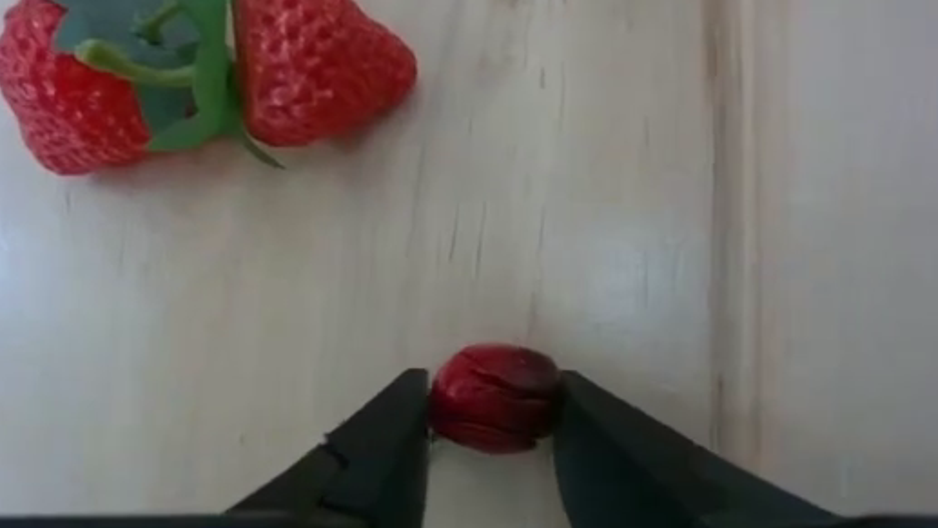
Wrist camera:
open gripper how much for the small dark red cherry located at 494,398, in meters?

0.021m

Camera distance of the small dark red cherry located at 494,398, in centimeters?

9.5cm

